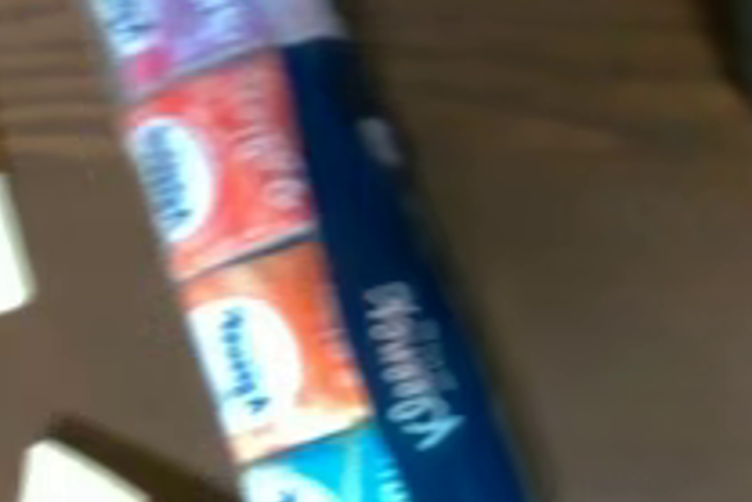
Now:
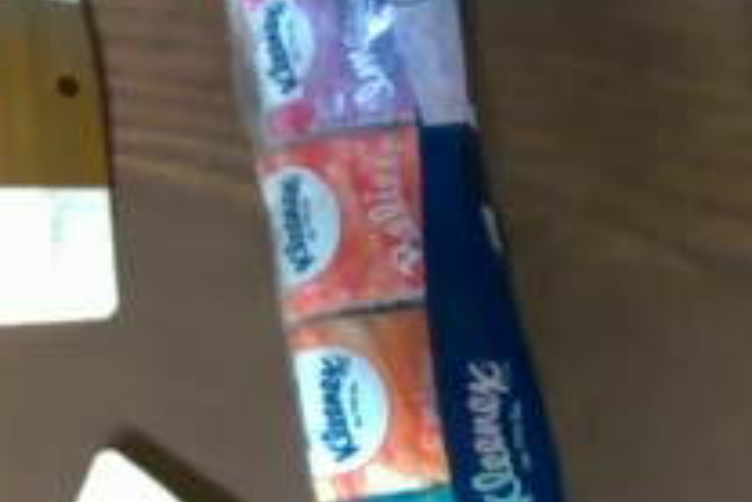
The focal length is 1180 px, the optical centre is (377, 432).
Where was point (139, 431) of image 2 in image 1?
[75, 415]
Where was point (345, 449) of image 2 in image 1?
[258, 402]
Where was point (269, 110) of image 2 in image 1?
[119, 62]
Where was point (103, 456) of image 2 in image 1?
[37, 450]
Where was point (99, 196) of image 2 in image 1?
out of view
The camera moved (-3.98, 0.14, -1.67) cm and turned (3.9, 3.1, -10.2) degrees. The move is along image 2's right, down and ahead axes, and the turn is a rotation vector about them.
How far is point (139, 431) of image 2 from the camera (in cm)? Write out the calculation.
Match in image 1: (75, 415)
Lens distortion: small
Corrected for the turn = (75, 415) rotated by (-3.9, -3.1, 10.2) degrees = (7, 436)
Parallax in x = 7 - 139 = -132 px
Pixels from centre = 7 - 377 = -370 px
Depth = (focal length × move right - pixels from centre × move ahead) / parallax = (1180 × (-3.98) - (-370) × (-1.67)) / (-132) = (-4696.4 - 617.9) / (-132) = -5314.3 / (-132) = 40.3 cm
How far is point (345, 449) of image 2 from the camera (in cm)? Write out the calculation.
Match in image 1: (258, 402)
Lens distortion: small
Corrected for the turn = (258, 402) rotated by (-3.9, -3.1, 10.2) degrees = (194, 456)
Parallax in x = 194 - 345 = -151 px
Pixels from centre = 194 - 377 = -183 px
Depth = (focal length × move right - pixels from centre × move ahead) / parallax = (1180 × (-3.98) - (-183) × (-1.67)) / (-151) = (-4696.4 - 305.61) / (-151) = -5002.01 / (-151) = 33.1 cm
